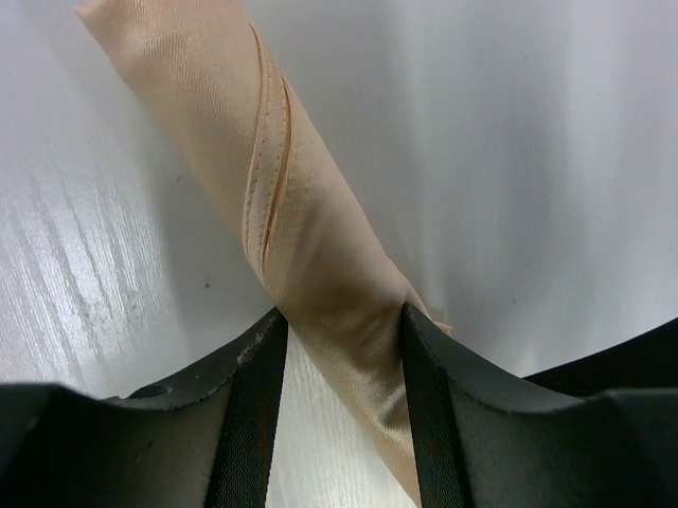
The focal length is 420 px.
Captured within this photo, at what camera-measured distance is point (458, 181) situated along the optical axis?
0.167 metres

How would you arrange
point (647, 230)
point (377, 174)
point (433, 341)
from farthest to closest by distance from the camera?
point (647, 230), point (377, 174), point (433, 341)

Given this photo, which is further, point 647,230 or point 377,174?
point 647,230

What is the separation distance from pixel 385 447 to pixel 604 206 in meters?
0.153

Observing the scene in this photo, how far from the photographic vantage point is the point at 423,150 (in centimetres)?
15.9

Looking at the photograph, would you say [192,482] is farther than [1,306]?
No

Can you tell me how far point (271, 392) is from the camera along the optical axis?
115 millimetres

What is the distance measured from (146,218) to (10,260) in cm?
3.9

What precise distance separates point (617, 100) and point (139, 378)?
230 mm

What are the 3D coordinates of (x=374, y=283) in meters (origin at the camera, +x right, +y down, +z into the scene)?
(0.010, 0.009, 0.140)

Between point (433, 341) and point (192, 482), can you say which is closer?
point (192, 482)

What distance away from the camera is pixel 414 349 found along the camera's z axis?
11.4 centimetres

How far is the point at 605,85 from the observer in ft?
0.604

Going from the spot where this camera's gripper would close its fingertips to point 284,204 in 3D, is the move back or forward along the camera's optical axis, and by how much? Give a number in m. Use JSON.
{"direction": "back", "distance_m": 0.021}

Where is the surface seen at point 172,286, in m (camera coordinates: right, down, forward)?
(-0.057, 0.010, 0.136)

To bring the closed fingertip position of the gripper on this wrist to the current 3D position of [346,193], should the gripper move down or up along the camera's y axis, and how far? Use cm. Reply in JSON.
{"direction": "up", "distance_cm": 4.0}

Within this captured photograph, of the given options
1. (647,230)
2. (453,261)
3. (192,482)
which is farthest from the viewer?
(647,230)

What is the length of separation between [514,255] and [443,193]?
1.91 inches

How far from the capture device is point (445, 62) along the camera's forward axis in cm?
15.4

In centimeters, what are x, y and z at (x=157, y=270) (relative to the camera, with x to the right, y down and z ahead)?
(-6.1, 0.5, 13.4)

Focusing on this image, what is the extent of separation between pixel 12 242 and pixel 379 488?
0.171 meters

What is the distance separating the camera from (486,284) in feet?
0.603

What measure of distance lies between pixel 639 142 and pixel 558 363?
0.116 meters

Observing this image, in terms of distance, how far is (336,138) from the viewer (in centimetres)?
14.6

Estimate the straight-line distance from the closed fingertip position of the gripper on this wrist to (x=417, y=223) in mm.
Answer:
46

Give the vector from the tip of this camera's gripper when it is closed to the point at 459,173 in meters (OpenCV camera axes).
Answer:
(0.048, -0.052, 0.017)

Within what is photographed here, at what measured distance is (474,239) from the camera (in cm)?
17.6
